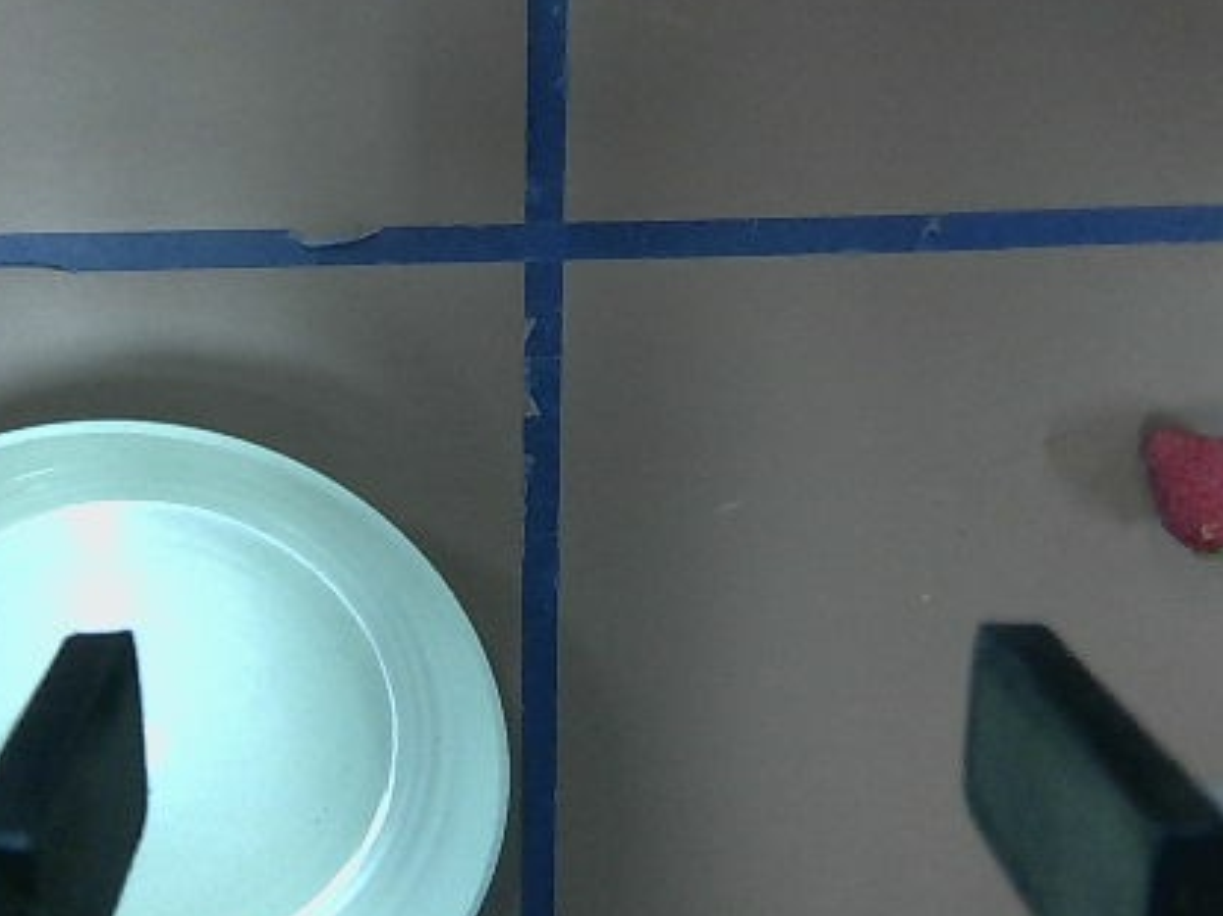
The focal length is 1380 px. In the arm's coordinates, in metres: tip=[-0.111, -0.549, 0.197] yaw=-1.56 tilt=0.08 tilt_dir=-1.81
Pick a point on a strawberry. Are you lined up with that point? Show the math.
Strawberry: pixel (1218, 496)
Where the gripper would land: (456, 311)
Offset right in the image ≈ 0.192 m
Offset up in the image ≈ -0.049 m
Image right, in the arm's axes = (cos(yaw), sin(yaw)) = (cos(-1.56), sin(-1.56)) = (0.011, -1.000)
Image up, in the arm's axes = (-sin(yaw), cos(yaw)) = (1.000, 0.011)
Move = offset right × image right + offset up × image up = 0.192 × (0.011, -1.000) + (-0.049) × (1.000, 0.011) = (-0.047, -0.193) m
New position = tip + move = (-0.111, -0.549) + (-0.047, -0.193) = (-0.158, -0.742) m
Length of the move = √((-0.047)² + (-0.193)²) = 0.199 m
Lined up (within 0.02 m)? 0.199 ≥ 0.02, so no
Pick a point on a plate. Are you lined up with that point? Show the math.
Plate: pixel (322, 705)
Where the gripper would land: (456, 311)
Offset right in the image ≈ -0.037 m
Offset up in the image ≈ -0.106 m
Image right, in the arm's axes = (cos(yaw), sin(yaw)) = (cos(-1.56), sin(-1.56)) = (0.011, -1.000)
Image up, in the arm's axes = (-sin(yaw), cos(yaw)) = (1.000, 0.011)
Move = offset right × image right + offset up × image up = -0.037 × (0.011, -1.000) + (-0.106) × (1.000, 0.011) = (-0.106, 0.036) m
New position = tip + move = (-0.111, -0.549) + (-0.106, 0.036) = (-0.217, -0.513) m
Length of the move = √((-0.106)² + 0.036²) = 0.112 m
Lined up (within 0.02 m)? 0.112 ≥ 0.02, so no
